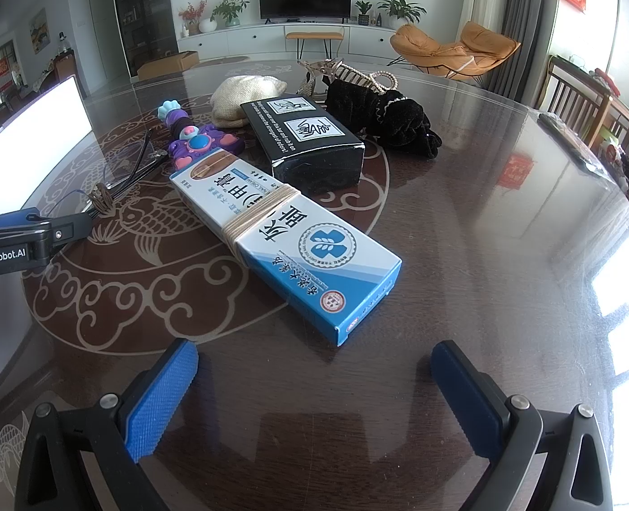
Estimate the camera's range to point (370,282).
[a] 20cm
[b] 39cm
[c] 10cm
c
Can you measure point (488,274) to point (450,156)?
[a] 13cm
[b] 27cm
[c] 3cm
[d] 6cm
a
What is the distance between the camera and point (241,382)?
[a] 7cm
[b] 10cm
b
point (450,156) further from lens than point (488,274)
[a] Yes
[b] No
a
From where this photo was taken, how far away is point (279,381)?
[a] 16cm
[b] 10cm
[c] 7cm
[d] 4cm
b
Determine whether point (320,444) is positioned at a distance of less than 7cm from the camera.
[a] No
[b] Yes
a
